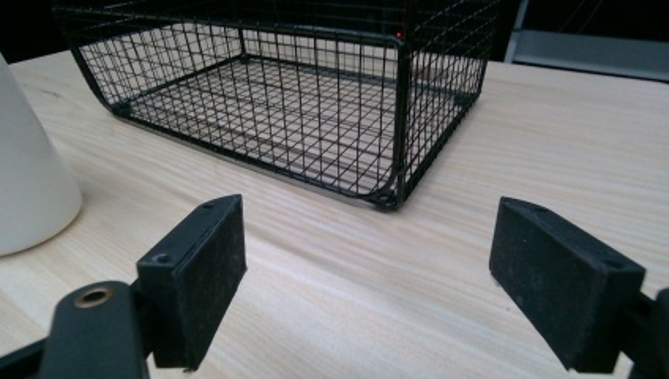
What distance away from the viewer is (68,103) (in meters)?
0.379

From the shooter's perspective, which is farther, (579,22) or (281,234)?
(579,22)

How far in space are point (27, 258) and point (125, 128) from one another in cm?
16.1

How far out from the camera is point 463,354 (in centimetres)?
14.7

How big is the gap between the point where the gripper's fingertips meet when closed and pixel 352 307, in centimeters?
7.4

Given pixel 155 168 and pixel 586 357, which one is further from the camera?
pixel 155 168

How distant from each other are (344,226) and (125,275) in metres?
0.125

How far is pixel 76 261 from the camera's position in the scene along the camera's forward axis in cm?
19.4

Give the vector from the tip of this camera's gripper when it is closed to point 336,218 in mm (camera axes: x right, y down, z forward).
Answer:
(-7, 12, 105)

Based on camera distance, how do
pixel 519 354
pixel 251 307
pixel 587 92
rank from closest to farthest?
pixel 519 354, pixel 251 307, pixel 587 92

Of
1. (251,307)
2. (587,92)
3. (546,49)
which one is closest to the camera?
(251,307)

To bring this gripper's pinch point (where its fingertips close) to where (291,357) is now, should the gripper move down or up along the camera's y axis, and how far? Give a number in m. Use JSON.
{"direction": "down", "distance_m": 0.066}

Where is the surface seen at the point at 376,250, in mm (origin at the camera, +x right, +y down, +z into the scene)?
(24, 35, 196)

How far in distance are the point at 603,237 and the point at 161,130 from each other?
0.339 m

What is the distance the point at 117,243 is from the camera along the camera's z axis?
20.4 cm

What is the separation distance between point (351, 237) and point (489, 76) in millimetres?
314

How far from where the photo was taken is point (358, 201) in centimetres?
23.0

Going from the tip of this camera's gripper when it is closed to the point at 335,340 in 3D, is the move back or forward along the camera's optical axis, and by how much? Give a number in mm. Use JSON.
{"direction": "forward", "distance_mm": 41}

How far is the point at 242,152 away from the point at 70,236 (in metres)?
0.128

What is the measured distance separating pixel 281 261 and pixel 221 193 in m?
0.080

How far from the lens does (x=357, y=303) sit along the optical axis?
0.168 meters

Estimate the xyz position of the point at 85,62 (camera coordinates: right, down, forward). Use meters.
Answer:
(-0.234, -0.120, 0.322)

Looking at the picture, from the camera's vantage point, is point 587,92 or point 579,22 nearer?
point 587,92

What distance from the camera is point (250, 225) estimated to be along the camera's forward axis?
21.5cm

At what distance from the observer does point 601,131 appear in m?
0.298

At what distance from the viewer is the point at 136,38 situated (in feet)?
1.959

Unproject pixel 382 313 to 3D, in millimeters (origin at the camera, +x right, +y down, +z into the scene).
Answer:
(23, 59, 164)
